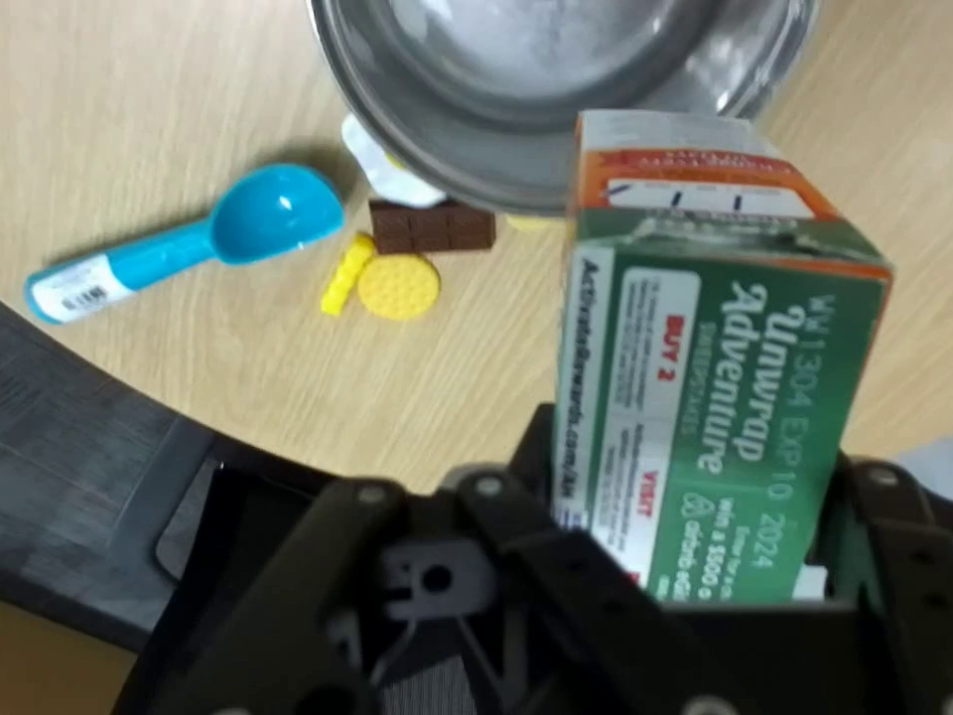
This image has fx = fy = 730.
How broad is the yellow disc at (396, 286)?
1.9 in

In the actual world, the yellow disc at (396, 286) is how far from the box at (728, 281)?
13.3 in

